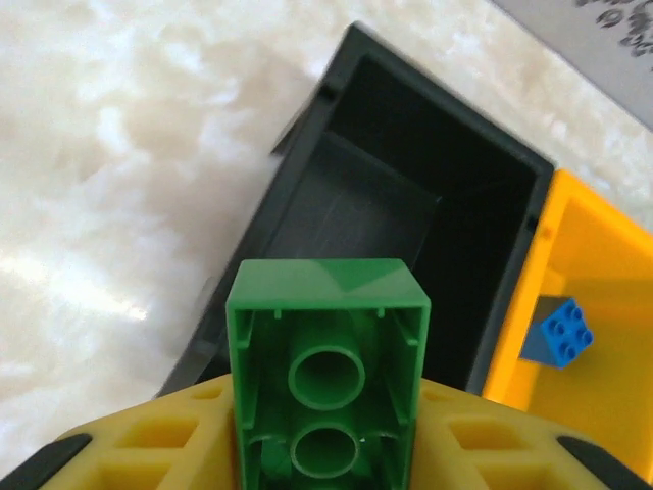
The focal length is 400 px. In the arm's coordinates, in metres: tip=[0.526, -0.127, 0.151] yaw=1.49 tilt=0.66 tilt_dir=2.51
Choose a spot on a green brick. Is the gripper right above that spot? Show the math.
Green brick: at (327, 347)
Where the gripper would land: (323, 394)
Error right in the image ≈ -0.009 m
Error up in the image ≈ 0.015 m
Image right, in the arm's axes = (cos(yaw), sin(yaw)) = (cos(1.49), sin(1.49)) = (0.081, 0.997)
Image up, in the arm's axes = (-sin(yaw), cos(yaw)) = (-0.997, 0.081)
Move = error right × image right + error up × image up = -0.009 × (0.081, 0.997) + 0.015 × (-0.997, 0.081) = (-0.016, -0.008) m
Target = tip + move = (0.526, -0.127) + (-0.016, -0.008) = (0.510, -0.135) m
Length of the move = √((-0.016)² + (-0.008)²) = 0.018 m
Lined up (within 0.02 m)? 0.018 < 0.02, so yes
